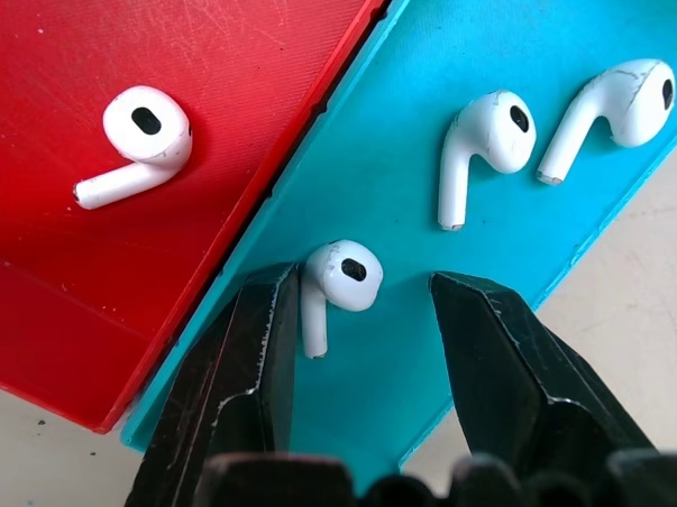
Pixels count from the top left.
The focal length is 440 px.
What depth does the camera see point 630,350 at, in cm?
12.4
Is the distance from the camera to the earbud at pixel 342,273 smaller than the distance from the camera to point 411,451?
Yes
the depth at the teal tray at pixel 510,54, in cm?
9.7
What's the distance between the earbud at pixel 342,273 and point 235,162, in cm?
3.4
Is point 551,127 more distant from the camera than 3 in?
Yes
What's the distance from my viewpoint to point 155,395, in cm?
8.7
